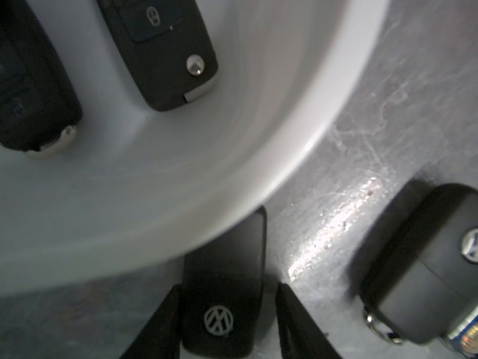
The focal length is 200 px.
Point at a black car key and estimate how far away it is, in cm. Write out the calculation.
Pixel: (223, 273)
Opposite edges: (182, 278), (263, 284)
Apparent size = sqrt((263 - 182)**2 + (284 - 278)**2) = 81 px
Real size ~ 3.2 cm
Depth = focal length * real size / apparent size = 200 * 3.2 / 81 = 7.9 cm
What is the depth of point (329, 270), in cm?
9.5
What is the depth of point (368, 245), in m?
0.09
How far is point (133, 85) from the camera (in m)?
0.09
